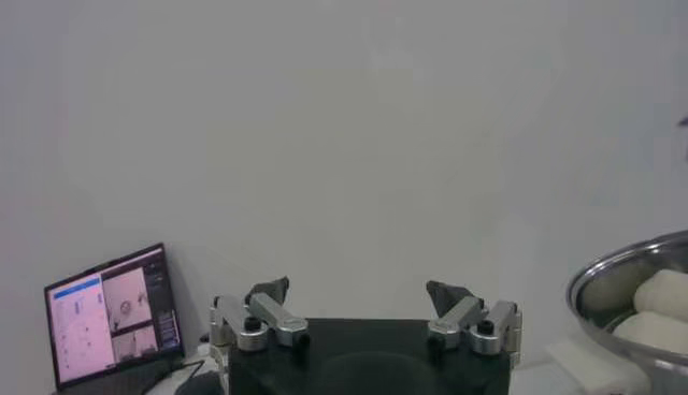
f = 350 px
* **measured depth of the can:** can not visible
* **laptop pixel:** (108, 310)
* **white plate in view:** no
